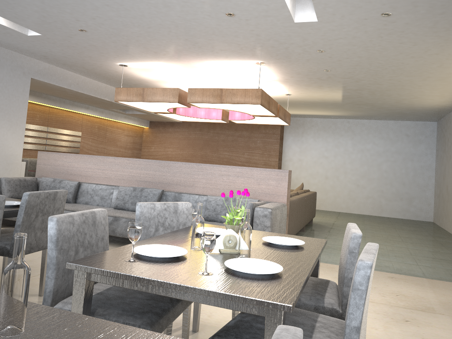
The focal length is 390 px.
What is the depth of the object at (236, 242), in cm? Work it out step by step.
Opposite edges: (214, 248), (250, 249)
Real size ≈ 15.6 cm
Apparent size = sqrt((250 - 214)^2 + (249 - 248)^2) = 36 px
Distance from the camera = focal length * real size / apparent size = 390 * 15.6 / 36 = 169.0 cm
